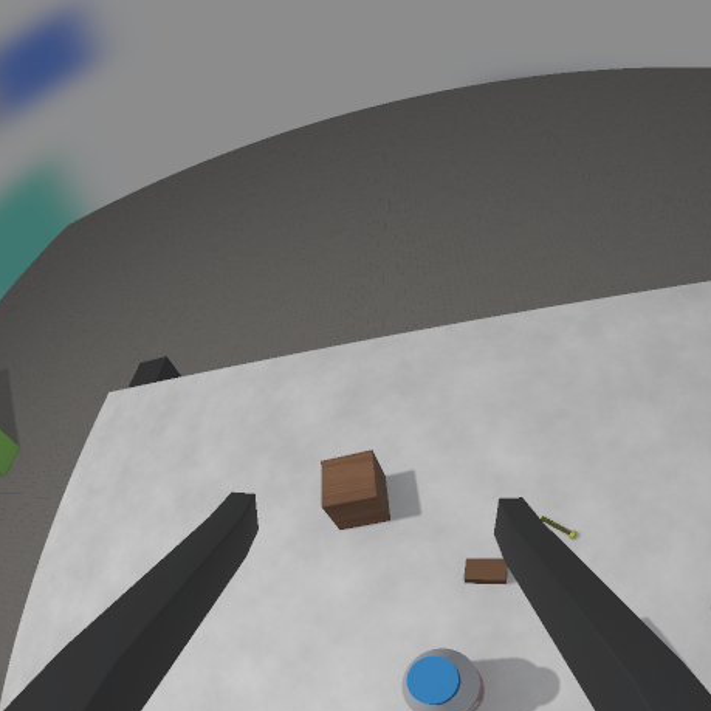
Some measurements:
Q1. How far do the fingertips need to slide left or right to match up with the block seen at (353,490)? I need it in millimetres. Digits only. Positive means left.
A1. +21

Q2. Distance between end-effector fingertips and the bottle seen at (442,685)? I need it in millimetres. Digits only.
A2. 157

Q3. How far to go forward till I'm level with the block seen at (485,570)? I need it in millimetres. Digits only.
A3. 176

